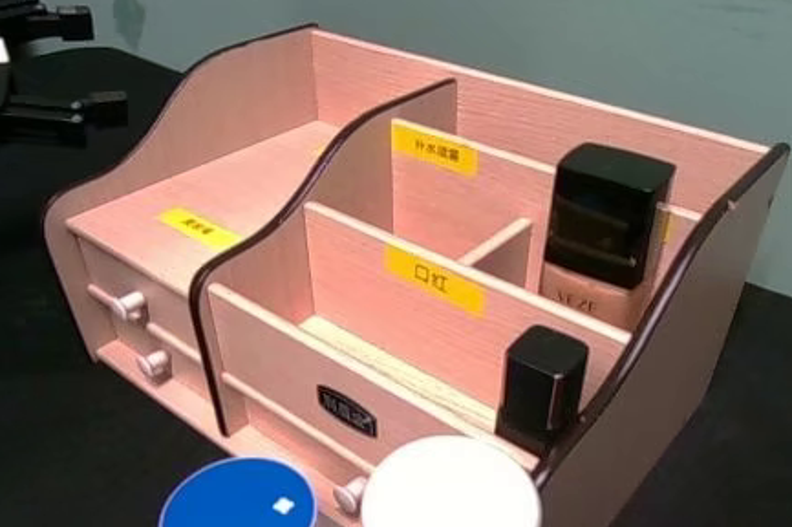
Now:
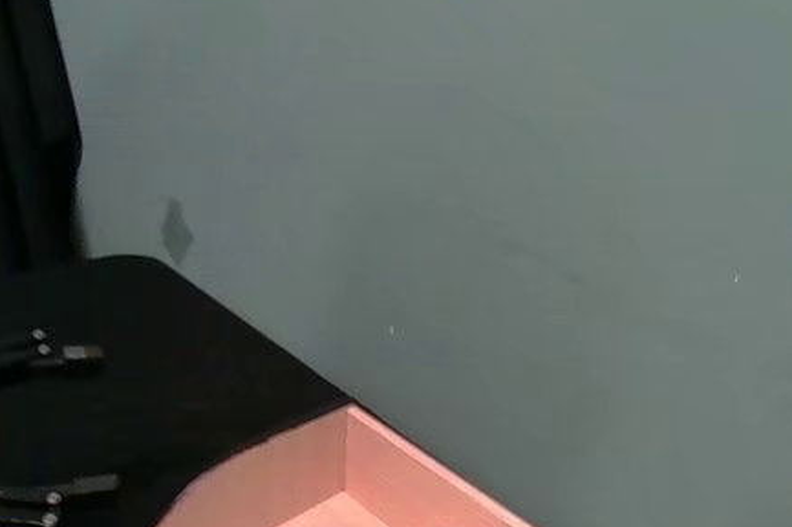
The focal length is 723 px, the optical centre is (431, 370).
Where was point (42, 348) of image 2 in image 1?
[37, 6]
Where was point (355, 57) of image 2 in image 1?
out of view
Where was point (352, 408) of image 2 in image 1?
[314, 30]
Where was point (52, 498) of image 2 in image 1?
[75, 105]
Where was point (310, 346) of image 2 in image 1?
hidden
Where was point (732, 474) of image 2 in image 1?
[644, 72]
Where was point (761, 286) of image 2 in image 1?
out of view
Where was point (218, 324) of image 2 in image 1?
hidden
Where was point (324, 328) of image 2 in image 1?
hidden
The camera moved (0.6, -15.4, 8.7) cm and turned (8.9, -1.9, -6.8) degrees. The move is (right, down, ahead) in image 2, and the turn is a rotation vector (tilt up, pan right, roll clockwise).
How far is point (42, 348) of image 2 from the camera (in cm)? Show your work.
In image 1: (37, 6)
Lens distortion: small
With the camera's turn undone = (37, 6) rotated by (-8.9, 1.9, 6.8) degrees = (127, 104)
Disparity in y = 104 - 348 = -244 px
Pixels from centre = 104 - 370 = -266 px
Depth = (focal length · move down - pixels from centre · move ahead) / disparity = (723 · (-15.4) - (-266) · 8.7) / (-244) = (-11134.2 - (-2314.2)) / (-244) = -8820 / (-244) = 36.1 cm
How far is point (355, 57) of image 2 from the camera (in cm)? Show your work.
In image 1: out of view, so can't triangulate
Estimated depth ≈ 48.7 cm
